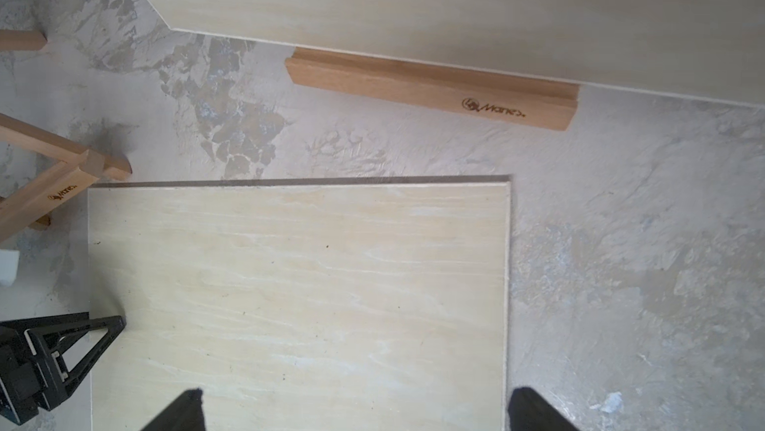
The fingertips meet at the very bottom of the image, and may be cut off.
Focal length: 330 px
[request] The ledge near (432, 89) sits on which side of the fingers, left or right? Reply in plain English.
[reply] Horizontally, the ledge near (432, 89) is offset from the gripper to the right.
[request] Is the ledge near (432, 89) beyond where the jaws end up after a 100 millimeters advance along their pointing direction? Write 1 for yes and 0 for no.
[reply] 1
